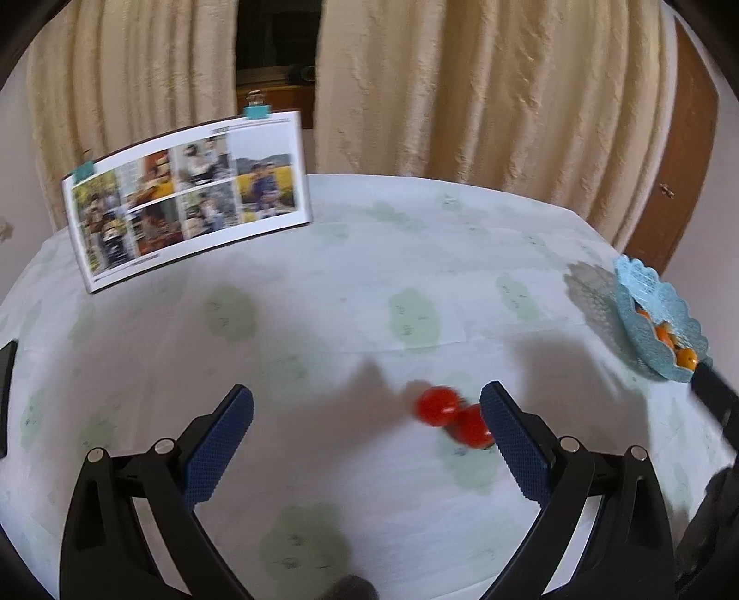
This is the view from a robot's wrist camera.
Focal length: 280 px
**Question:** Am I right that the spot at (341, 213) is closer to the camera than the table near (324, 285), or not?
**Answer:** no

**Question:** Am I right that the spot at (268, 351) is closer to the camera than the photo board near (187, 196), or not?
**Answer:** yes

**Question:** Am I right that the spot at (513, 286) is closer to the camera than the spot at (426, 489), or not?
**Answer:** no

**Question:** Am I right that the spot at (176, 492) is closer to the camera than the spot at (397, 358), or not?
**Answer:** yes

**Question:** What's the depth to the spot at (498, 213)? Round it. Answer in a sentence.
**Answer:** The spot at (498, 213) lies at roughly 0.42 meters from the camera.

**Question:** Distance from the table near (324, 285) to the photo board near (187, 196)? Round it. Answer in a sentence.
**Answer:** The photo board near (187, 196) and the table near (324, 285) sit about 0.18 meters from each other.

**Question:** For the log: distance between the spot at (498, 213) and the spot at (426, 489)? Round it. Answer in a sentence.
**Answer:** The actual distance between the spot at (498, 213) and the spot at (426, 489) is close to 0.42 meters.

